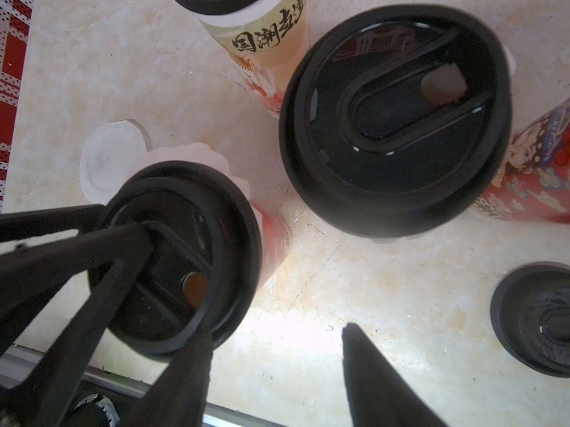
The arm's lateral step to align the jaws with the loose lid at <555, 318> is 242 millimeters right.
For the fingertips to be even with the loose lid at <555, 318>, the arm must advance 85 millimeters.
